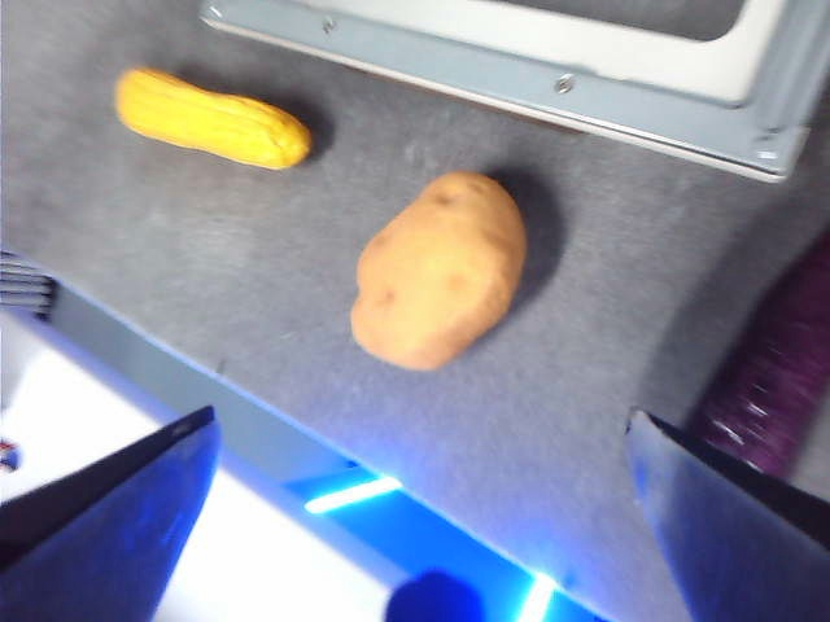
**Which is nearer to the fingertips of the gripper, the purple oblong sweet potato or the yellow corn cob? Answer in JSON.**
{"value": "purple oblong sweet potato"}

